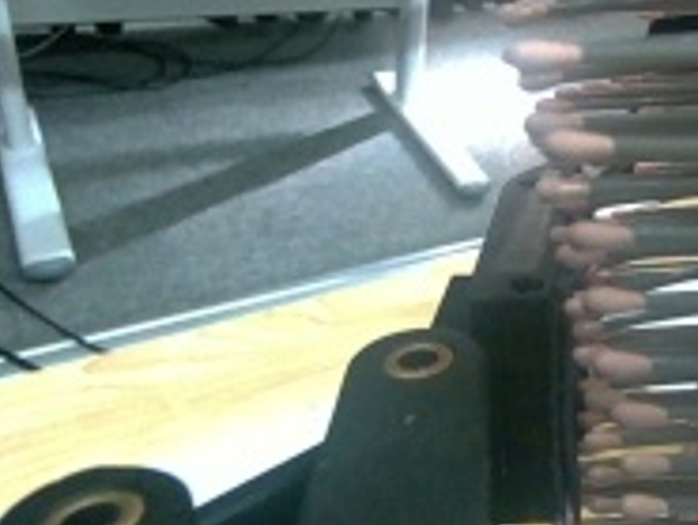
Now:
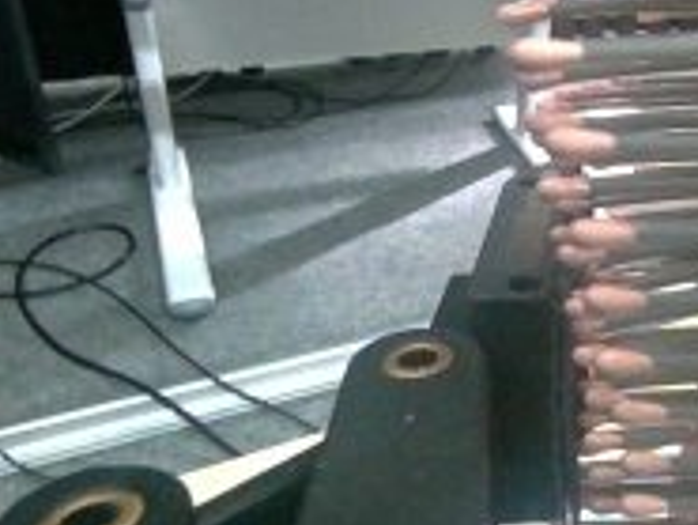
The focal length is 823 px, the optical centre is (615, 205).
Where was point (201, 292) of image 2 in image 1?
[59, 254]
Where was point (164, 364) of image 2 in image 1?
[19, 327]
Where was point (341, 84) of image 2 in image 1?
[209, 47]
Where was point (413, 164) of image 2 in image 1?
[288, 128]
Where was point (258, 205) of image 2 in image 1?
[120, 167]
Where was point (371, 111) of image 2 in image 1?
[243, 74]
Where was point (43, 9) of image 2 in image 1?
out of view
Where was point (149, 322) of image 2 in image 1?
out of view
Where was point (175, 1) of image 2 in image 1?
out of view
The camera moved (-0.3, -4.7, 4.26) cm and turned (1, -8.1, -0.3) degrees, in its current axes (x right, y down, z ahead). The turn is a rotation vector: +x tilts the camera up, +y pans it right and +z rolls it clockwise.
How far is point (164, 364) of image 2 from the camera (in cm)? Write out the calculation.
In image 1: (19, 327)
Lens distortion: small
Without the rotation = (19, 327) rotated by (-1, 8.1, 0.3) degrees = (179, 328)
Parallax in y = 328 − 364 = -36 px
Pixels from centre = 328 − 205 = 123 px
Depth = (focal length × move down − pixels from centre × move ahead) / parallax = (823 × (-4.7) − 123 × 4.26) / (-36) = (-3868.1 − 523.98) / (-36) = -4392.08 / (-36) = 122.0 cm
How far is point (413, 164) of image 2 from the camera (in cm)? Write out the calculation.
In image 1: (288, 128)
Lens distortion: small
Without the rotation = (288, 128) rotated by (-1, 8.1, 0.3) degrees = (417, 144)
Parallax in y = 144 − 164 = -20 px
Pixels from centre = 144 − 205 = -61 px
Depth = (focal length × move down − pixels from centre × move ahead) / parallax = (823 × (-4.7) − (-61) × 4.26) / (-20) = (-3868.1 − (-259.86)) / (-20) = -3608.24 / (-20) = 180.4 cm
